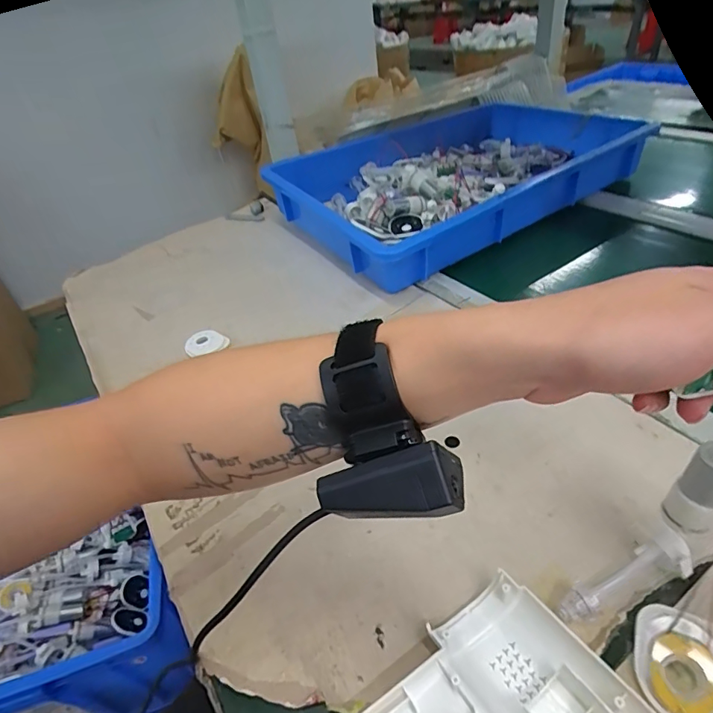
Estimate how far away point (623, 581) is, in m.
0.290
